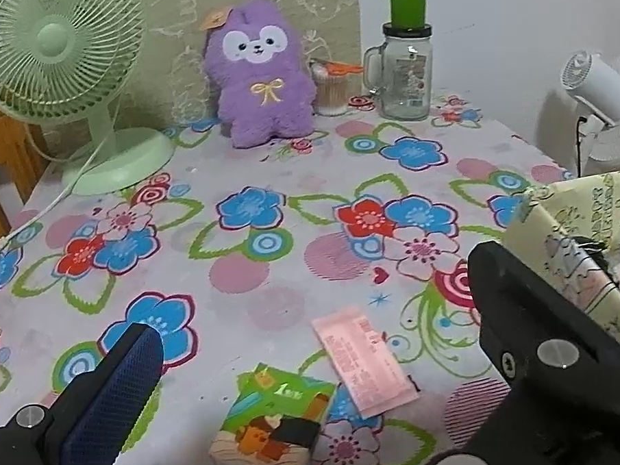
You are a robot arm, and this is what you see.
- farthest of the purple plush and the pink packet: the purple plush
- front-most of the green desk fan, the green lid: the green desk fan
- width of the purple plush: 4.9 inches
